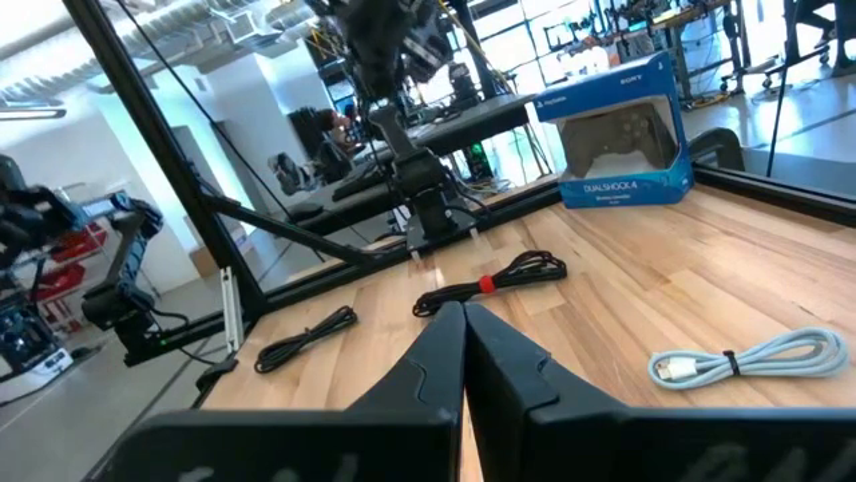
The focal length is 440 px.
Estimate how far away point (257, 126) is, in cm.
527.9
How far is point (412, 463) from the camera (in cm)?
3.6
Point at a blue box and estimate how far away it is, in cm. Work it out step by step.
Pixel: (613, 111)
Edge pixels: (599, 74), (639, 204)
Span in the image = √((639 - 599)² + (204 - 74)²) = 136 px
Actual span ≈ 18.7 cm
Distance from the camera = focal length · actual span / span in the image = 440 · 18.7 / 136 = 60.5 cm
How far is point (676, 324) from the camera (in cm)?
36.3
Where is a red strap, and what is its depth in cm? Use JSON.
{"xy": [486, 281], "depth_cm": 53.1}
